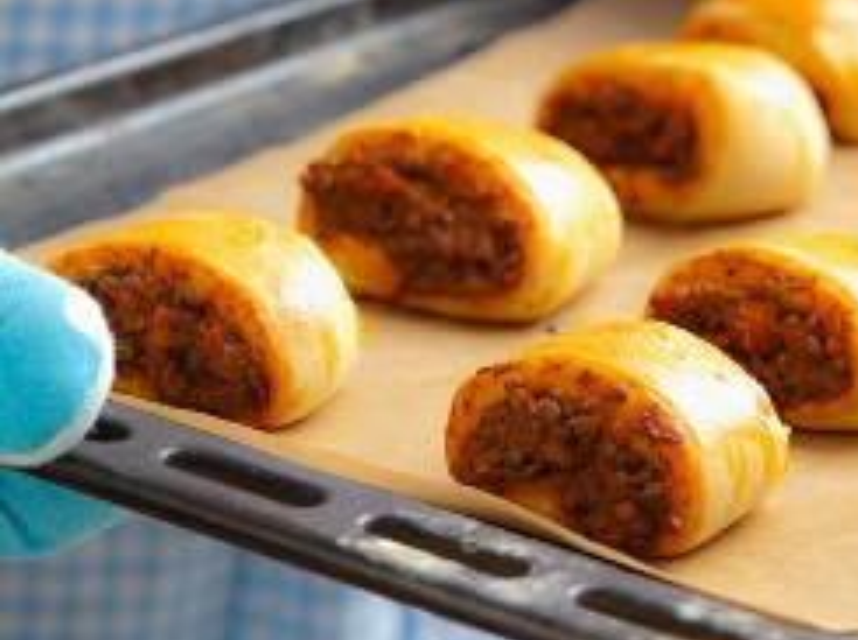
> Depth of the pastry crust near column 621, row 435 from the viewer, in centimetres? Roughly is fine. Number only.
87
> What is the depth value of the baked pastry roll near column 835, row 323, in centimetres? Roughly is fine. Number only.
94
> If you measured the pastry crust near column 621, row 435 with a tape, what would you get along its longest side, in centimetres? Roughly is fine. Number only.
7
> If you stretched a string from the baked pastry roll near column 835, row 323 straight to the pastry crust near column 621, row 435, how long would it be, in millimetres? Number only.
83
